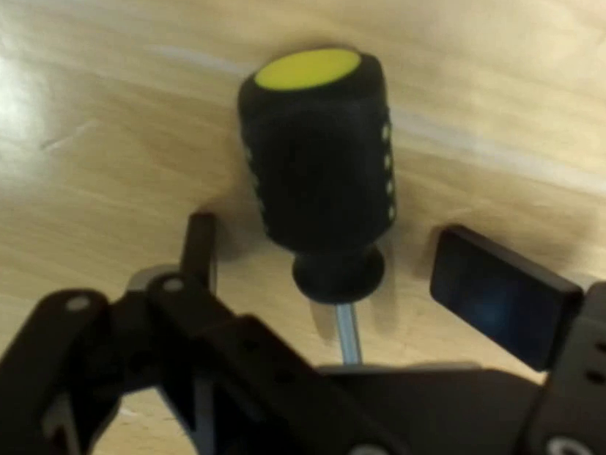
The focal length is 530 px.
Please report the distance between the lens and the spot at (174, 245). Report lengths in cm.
Looks like 16 centimetres.
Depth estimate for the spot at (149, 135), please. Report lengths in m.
Its depth is about 0.14 metres.
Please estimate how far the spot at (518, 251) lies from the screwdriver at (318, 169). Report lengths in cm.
The distance is about 7 centimetres.
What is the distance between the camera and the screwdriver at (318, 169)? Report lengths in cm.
Maybe 12 centimetres.
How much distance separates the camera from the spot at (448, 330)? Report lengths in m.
That's 0.18 metres.
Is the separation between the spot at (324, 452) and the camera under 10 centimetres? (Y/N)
Y
